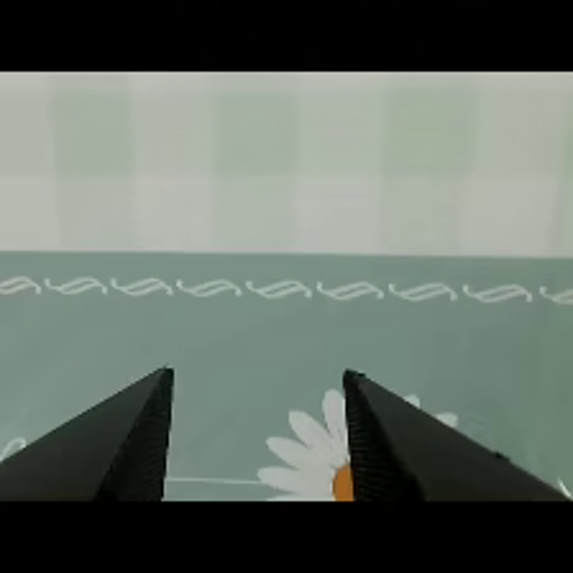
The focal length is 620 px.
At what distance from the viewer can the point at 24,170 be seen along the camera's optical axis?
305 millimetres

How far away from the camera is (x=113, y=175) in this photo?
11.84 inches

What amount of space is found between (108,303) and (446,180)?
17.9 centimetres

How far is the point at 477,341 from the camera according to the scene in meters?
0.31

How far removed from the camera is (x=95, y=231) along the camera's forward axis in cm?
31.1

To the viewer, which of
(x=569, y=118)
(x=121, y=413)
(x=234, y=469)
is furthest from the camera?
(x=234, y=469)

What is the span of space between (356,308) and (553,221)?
3.94 inches

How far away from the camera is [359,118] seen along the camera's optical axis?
0.28 m

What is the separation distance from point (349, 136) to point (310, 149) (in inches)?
0.73

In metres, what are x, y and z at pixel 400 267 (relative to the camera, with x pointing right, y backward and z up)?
(0.065, -0.300, 0.014)

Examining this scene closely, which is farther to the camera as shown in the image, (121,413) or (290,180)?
(290,180)

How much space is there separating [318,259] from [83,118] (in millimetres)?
132

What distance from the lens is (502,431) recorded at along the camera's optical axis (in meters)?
0.32

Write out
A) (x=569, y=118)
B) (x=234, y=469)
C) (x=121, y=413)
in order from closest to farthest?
1. (x=121, y=413)
2. (x=569, y=118)
3. (x=234, y=469)

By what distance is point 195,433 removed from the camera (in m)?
0.34

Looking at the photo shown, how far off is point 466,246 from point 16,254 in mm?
227

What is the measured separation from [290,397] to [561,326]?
0.458 feet

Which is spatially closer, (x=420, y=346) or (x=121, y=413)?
(x=121, y=413)

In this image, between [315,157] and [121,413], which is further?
[315,157]

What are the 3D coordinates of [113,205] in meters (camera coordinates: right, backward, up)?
(-0.076, -0.306, 0.045)

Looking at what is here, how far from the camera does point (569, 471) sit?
1.054ft

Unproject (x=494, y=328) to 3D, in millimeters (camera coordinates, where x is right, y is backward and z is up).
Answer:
(113, -304, -16)

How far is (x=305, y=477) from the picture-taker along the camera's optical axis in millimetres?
338
